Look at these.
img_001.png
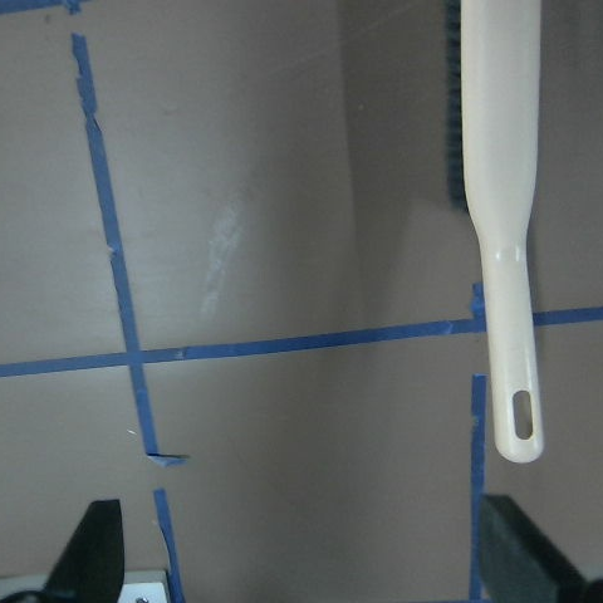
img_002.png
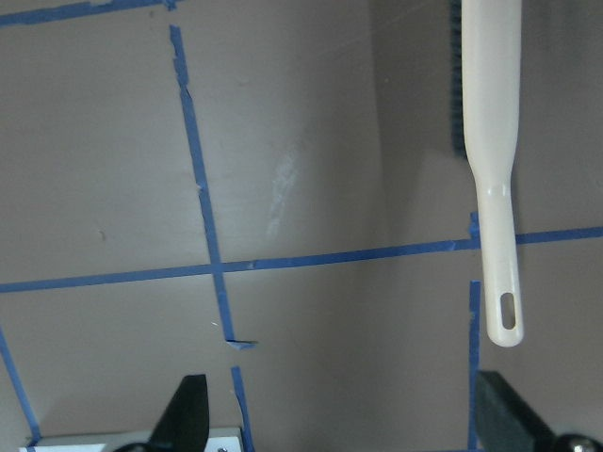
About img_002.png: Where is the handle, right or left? right
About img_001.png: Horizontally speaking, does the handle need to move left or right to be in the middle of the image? left
